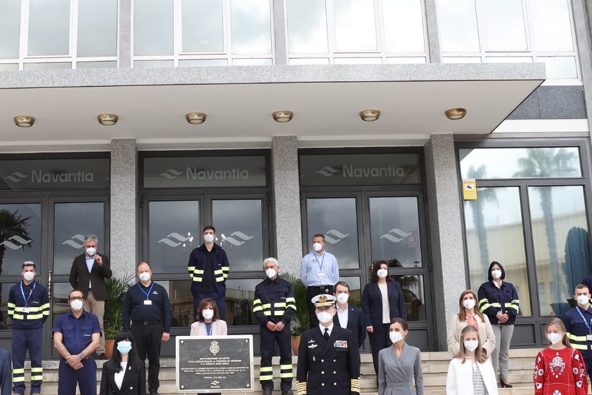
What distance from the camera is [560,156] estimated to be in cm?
1646

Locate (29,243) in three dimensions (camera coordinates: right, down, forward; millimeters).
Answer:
(-5060, 870, 15447)

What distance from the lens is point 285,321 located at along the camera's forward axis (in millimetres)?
11852

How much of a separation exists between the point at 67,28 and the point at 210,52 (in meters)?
2.81

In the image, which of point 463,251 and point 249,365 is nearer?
point 249,365

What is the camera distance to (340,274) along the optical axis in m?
15.9

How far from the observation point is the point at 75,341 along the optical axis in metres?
10.6

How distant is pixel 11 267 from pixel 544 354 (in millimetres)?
9979

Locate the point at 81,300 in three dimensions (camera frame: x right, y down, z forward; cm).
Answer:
(-283, 135, 1076)

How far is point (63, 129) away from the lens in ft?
48.9

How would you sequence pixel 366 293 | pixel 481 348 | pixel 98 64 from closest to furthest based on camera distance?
pixel 481 348
pixel 366 293
pixel 98 64

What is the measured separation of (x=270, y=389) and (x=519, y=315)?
5.77 metres

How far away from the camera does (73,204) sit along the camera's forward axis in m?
15.7

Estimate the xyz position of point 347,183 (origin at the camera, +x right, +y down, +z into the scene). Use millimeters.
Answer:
(977, -269, 16192)

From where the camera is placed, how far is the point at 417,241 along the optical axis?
635 inches

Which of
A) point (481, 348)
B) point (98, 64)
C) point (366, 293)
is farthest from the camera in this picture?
point (98, 64)

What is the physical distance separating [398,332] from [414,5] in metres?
9.15

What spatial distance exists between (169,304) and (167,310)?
0.50 ft

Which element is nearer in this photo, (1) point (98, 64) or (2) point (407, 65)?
(2) point (407, 65)

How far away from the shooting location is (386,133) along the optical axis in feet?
52.7

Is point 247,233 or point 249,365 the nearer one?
point 249,365

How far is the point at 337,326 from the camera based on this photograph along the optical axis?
977 cm

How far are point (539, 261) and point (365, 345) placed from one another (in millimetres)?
3658
